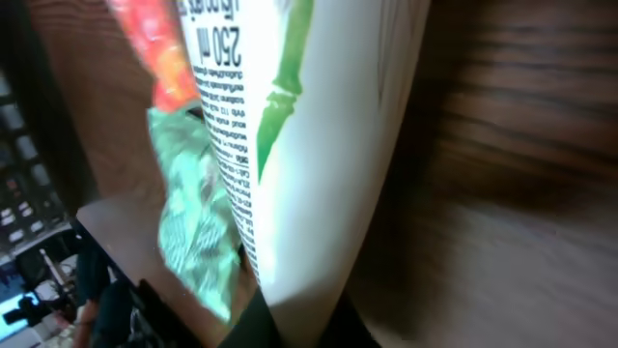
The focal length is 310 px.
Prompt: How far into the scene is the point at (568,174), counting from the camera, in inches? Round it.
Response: 3 inches

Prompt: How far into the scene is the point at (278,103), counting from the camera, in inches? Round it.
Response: 2 inches

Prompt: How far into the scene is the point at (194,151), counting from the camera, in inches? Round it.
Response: 7 inches

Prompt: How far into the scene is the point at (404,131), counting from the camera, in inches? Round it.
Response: 4 inches

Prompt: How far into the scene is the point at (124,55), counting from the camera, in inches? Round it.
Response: 9 inches

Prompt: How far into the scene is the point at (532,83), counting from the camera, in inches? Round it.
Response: 3 inches

